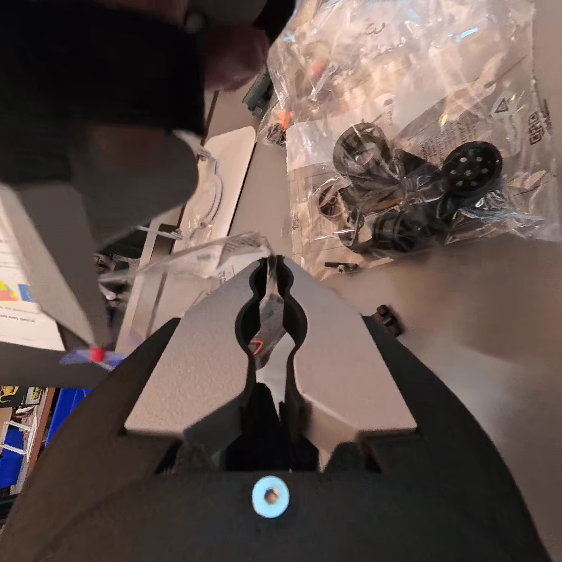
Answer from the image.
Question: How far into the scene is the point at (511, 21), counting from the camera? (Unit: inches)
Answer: 8.2

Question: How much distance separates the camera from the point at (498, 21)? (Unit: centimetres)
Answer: 21.4

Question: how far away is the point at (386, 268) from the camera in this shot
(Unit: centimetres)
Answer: 23.4

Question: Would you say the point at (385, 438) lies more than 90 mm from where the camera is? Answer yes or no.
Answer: No.

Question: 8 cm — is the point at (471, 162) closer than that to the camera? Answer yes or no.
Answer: No.

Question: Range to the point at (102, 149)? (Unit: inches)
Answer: 3.2

